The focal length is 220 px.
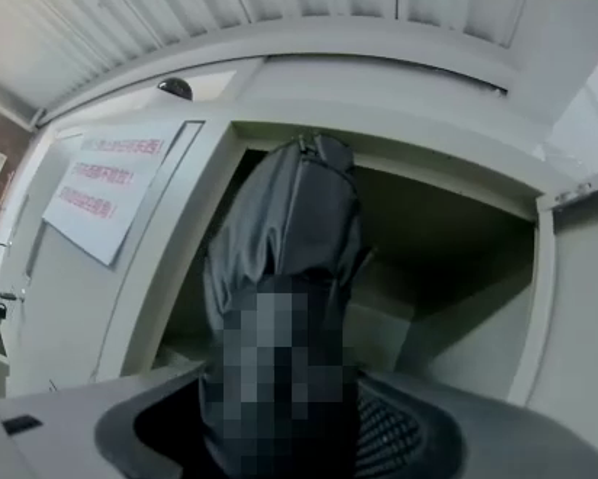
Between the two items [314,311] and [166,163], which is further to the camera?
[166,163]

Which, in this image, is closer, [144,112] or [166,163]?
[166,163]

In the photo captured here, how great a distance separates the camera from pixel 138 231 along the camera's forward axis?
6.09 inches

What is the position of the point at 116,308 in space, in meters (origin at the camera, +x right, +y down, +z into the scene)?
(-0.145, 0.053, 0.137)

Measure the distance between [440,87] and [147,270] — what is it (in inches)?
42.62

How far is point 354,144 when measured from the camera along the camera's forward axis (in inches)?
6.00

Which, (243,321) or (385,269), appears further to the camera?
(385,269)

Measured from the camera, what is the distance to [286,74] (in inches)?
33.55

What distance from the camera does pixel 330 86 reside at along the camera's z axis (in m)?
0.783

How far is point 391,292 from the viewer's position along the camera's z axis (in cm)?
48.1

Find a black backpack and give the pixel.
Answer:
[286, 215]

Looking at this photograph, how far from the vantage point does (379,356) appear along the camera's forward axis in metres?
0.440

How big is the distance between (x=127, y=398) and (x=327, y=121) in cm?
18.3

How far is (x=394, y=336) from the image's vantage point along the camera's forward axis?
17.66 inches

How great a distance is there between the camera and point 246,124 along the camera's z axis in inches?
6.77

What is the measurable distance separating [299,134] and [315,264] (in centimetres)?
11.7

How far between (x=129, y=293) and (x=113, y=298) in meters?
0.021

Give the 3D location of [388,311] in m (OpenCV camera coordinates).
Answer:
(0.207, 0.162, 0.470)
